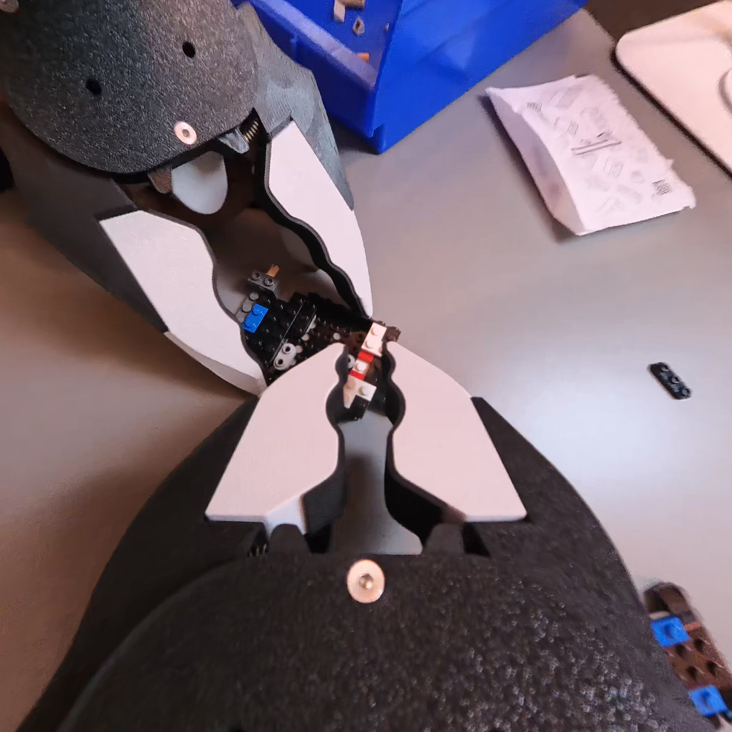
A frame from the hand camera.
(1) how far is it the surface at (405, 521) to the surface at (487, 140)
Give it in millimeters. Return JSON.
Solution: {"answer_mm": 265}
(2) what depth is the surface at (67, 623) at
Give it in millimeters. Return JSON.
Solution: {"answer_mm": 133}
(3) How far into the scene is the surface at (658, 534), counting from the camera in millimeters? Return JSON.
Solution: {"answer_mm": 154}
